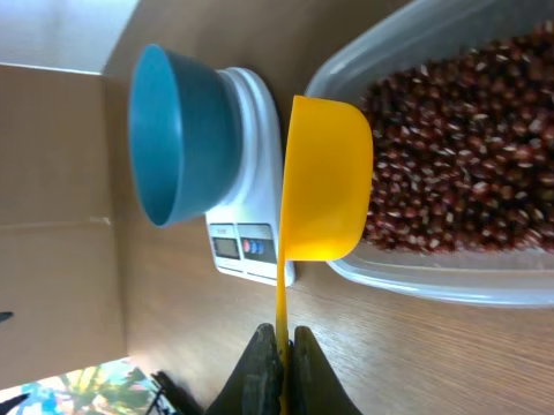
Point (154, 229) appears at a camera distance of 0.749 meters.
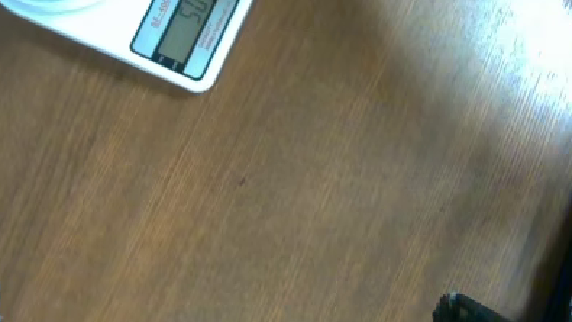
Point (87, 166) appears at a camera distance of 0.322 meters.
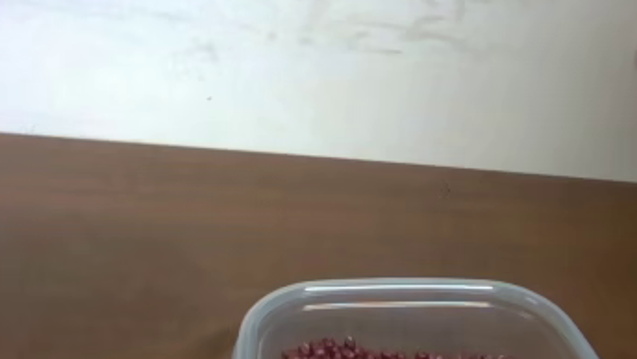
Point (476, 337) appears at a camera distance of 0.305 meters.
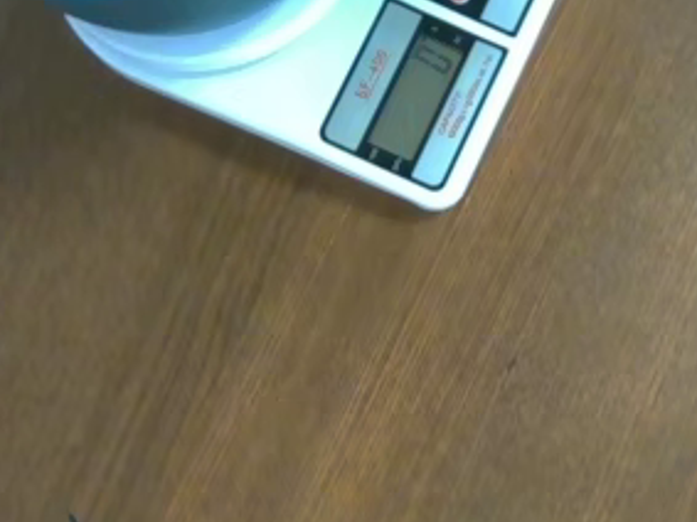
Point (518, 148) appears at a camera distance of 0.338 meters.
